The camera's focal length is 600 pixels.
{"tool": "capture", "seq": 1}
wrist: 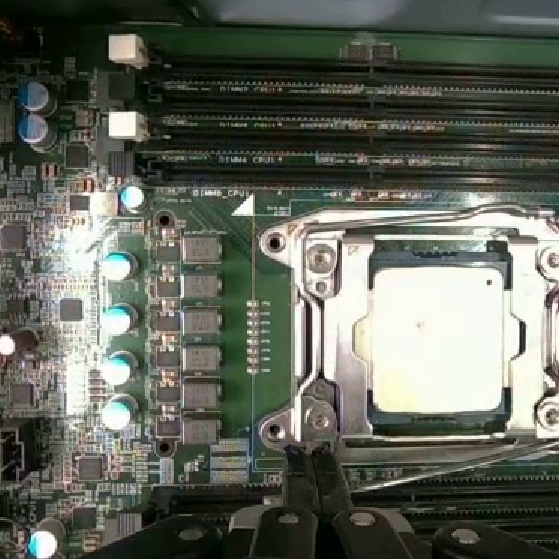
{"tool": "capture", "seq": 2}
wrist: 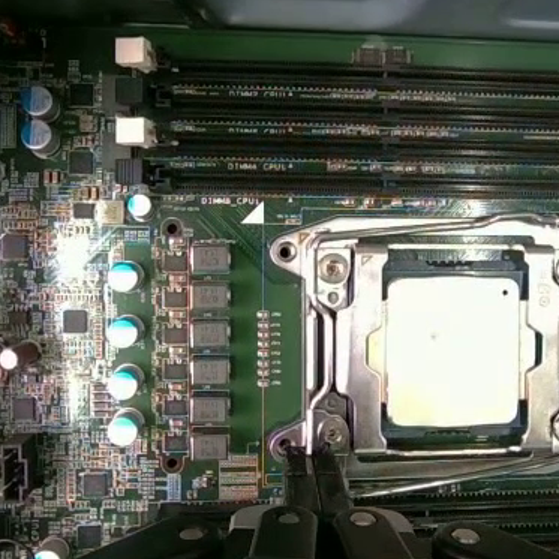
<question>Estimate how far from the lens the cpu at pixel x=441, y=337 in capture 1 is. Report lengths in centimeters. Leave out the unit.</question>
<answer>17.4</answer>
